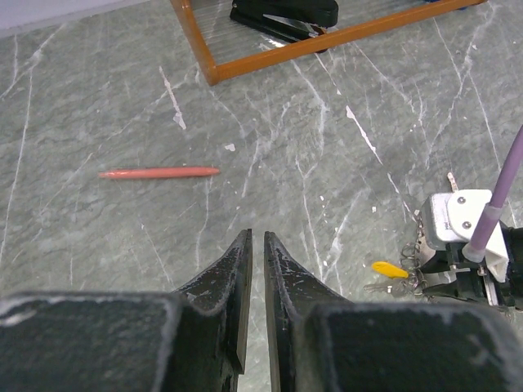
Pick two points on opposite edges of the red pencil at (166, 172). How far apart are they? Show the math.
Physical span: about 14.7 cm
Edge pixels: (99, 175), (219, 170)
Span in the image = sqrt((219 - 99)^2 + (175 - 170)^2) = 120 px
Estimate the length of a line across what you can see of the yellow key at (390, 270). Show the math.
Physical span: about 4.4 cm
Edge pixels: (373, 263), (406, 278)
Span in the image = sqrt((406 - 373)^2 + (278 - 263)^2) = 36 px
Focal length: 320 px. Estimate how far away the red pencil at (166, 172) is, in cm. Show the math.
Distance from the camera = focal length * physical span / span in the image = 320 * 14.7 / 120 = 39.2 cm
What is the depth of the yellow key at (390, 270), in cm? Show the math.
Distance from the camera = focal length * physical span / span in the image = 320 * 4.4 / 36 = 39.1 cm
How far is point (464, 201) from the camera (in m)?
0.237
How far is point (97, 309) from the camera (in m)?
0.038
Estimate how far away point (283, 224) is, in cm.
39.8
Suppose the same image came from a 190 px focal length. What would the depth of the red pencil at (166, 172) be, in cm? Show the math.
Distance from the camera = focal length * physical span / span in the image = 190 * 14.7 / 120 = 23.3 cm
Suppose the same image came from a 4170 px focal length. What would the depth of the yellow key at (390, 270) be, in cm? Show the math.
Distance from the camera = focal length * physical span / span in the image = 4170 * 4.4 / 36 = 509.7 cm
